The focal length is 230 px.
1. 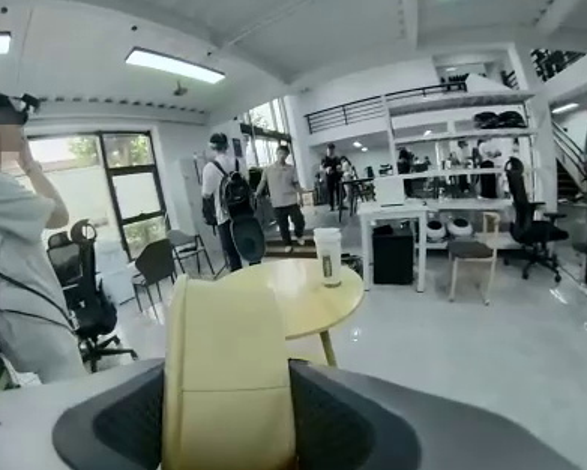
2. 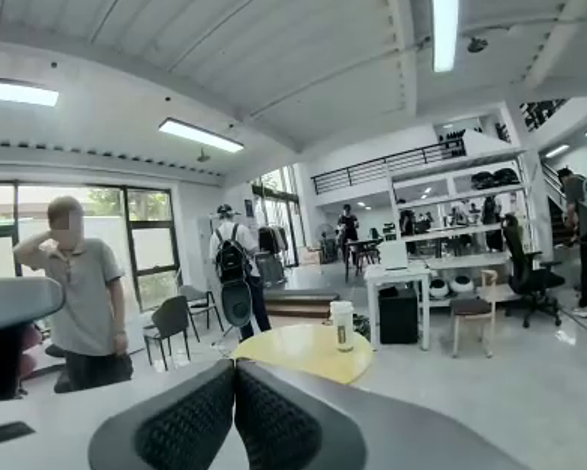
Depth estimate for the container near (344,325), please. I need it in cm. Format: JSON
{"answer_cm": 83}
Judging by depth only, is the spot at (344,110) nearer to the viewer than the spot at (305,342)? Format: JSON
{"answer": false}
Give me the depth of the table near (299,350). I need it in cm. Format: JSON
{"answer_cm": 90}
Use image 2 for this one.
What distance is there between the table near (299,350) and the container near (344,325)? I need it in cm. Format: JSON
{"answer_cm": 23}
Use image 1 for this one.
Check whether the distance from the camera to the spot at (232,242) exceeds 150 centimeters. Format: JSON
{"answer": true}
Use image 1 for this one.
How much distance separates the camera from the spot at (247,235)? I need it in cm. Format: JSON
{"answer_cm": 216}
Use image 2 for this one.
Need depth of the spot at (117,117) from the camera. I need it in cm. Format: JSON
{"answer_cm": 185}
